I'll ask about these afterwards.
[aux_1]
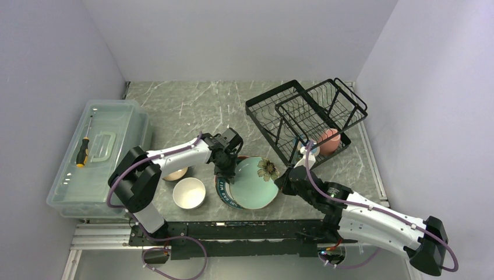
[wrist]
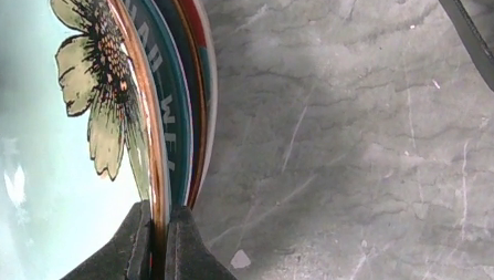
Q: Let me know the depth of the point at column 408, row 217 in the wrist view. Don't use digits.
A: eight inches
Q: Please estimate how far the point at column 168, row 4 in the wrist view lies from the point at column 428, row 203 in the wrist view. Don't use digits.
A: five inches
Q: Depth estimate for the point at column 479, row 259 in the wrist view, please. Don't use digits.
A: eight inches
